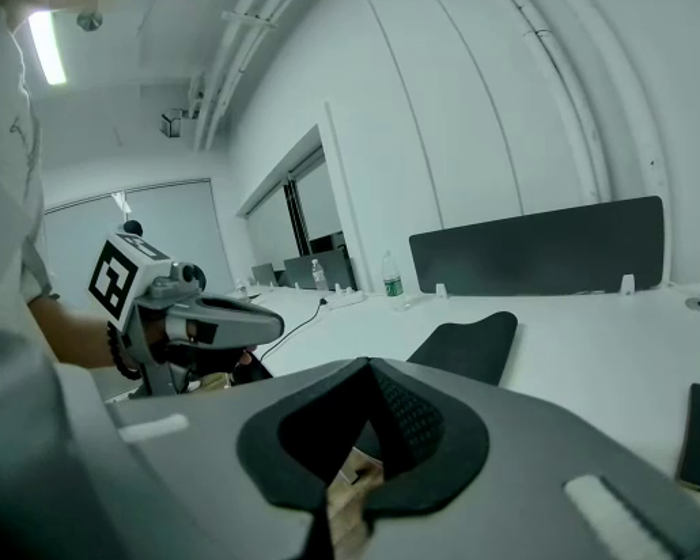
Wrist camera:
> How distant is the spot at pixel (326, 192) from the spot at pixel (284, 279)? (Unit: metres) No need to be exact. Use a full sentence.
The distance separating the spot at pixel (284, 279) and the spot at pixel (326, 192) is roughly 1.0m.
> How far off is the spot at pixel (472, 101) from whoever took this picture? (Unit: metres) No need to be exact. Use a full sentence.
Seen from the camera, the spot at pixel (472, 101) lies at a depth of 0.5m.
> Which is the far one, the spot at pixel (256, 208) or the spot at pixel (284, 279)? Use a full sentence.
As for the spot at pixel (256, 208) and the spot at pixel (284, 279), the farther away is the spot at pixel (256, 208).
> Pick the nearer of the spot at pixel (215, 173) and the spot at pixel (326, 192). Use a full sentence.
Between the spot at pixel (215, 173) and the spot at pixel (326, 192), the one that comes first in depth is the spot at pixel (326, 192).
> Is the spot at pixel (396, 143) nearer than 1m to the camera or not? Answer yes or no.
Yes
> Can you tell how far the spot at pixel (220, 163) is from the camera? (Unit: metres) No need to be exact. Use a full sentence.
From where the picture was taken, the spot at pixel (220, 163) is about 2.4m away.
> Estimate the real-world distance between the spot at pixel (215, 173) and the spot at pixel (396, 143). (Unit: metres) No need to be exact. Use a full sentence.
distance from the spot at pixel (215, 173) to the spot at pixel (396, 143) is roughly 2.8m
